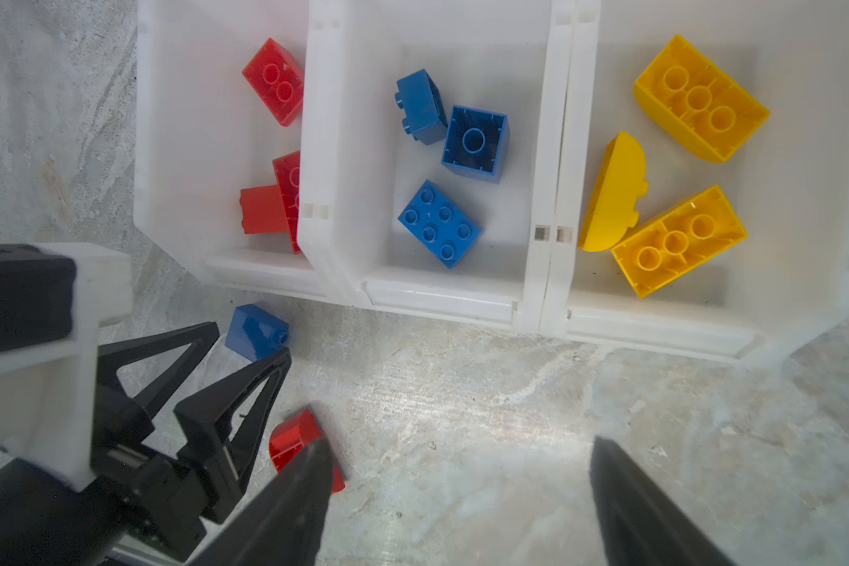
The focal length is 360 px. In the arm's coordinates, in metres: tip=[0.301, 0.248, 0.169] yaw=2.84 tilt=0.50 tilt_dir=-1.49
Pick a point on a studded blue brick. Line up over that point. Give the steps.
Studded blue brick: pixel (256, 337)
Going straight down, the gripper lands at: (516, 333)
Error right in the picture ~ -0.193 m
Error up in the picture ~ -0.008 m
Picture right, in the arm's axes = (cos(yaw), sin(yaw)) = (cos(2.84), sin(2.84)) = (-0.955, 0.297)
Picture up, in the arm's axes = (-sin(yaw), cos(yaw)) = (-0.297, -0.955)
Move = error right * picture right + error up * picture up = -0.193 * (-0.955, 0.297) + (-0.008) * (-0.297, -0.955) = (0.187, -0.050) m
Goal = tip + move = (0.301, 0.248) + (0.187, -0.050) = (0.488, 0.198) m
Length of the move = sqrt(0.187**2 + (-0.050)**2) = 0.194 m
Lined up already (within 0.02 m)? 0.194 >= 0.02, so no
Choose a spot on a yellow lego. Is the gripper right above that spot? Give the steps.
Yellow lego: pixel (694, 100)
Going straight down, the gripper lands at: (516, 333)
Error right in the picture ~ 0.103 m
Error up in the picture ~ 0.134 m
Picture right, in the arm's axes = (cos(yaw), sin(yaw)) = (cos(2.84), sin(2.84)) = (-0.955, 0.297)
Picture up, in the arm's axes = (-sin(yaw), cos(yaw)) = (-0.297, -0.955)
Move = error right * picture right + error up * picture up = 0.103 * (-0.955, 0.297) + 0.134 * (-0.297, -0.955) = (-0.138, -0.097) m
Goal = tip + move = (0.301, 0.248) + (-0.138, -0.097) = (0.163, 0.151) m
Length of the move = sqrt((-0.138)**2 + (-0.097)**2) = 0.169 m
Lined up (within 0.02 m)? 0.169 >= 0.02, so no
